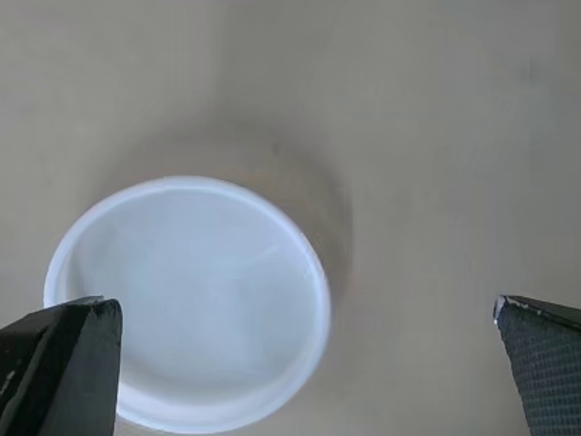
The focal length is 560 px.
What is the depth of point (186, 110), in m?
0.14
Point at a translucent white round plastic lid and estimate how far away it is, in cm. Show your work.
Pixel: (219, 285)
Opposite edges: (122, 192), (271, 412)
Size in the image = √((271 - 122)² + (412 - 192)²) = 266 px
Actual size ≈ 7.1 cm
Depth = focal length · actual size / size in the image = 560 · 7.1 / 266 = 14.9 cm
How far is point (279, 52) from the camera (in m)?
0.13
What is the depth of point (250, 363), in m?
0.15
